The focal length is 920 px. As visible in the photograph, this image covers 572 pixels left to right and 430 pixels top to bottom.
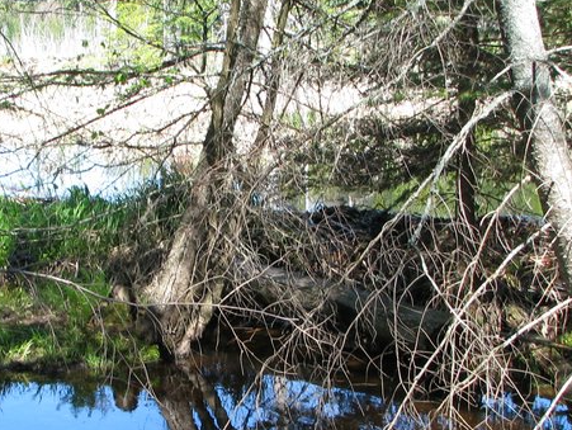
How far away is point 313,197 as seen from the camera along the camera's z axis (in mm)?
8170

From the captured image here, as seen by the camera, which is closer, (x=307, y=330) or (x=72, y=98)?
(x=307, y=330)

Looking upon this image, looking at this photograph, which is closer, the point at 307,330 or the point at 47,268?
the point at 307,330

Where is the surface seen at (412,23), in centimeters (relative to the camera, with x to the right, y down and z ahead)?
(76, -116, 583)

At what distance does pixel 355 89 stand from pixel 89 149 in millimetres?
2513

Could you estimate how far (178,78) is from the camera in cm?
829

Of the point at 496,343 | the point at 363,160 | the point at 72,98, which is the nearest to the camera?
the point at 496,343

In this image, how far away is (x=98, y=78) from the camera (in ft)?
24.9

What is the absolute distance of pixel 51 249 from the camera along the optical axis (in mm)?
10738

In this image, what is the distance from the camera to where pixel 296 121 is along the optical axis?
23.1 ft

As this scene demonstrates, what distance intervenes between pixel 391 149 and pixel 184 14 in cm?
233

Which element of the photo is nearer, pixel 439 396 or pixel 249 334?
pixel 439 396

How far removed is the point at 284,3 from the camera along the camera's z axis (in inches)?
318

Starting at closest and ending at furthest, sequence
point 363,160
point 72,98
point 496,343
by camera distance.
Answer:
point 496,343 → point 363,160 → point 72,98

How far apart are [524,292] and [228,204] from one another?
253 cm

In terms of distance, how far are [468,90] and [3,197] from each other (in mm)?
7108

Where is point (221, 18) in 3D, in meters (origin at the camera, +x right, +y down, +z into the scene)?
(-0.60, -1.76, 8.46)

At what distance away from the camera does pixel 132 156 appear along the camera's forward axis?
839cm

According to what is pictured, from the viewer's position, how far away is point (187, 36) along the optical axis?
8727 millimetres

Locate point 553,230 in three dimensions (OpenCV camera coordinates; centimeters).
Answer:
(152, 10, 543)

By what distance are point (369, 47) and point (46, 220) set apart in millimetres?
5627

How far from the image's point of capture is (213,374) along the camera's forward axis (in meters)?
9.30

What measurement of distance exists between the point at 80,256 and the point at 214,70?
2784 millimetres
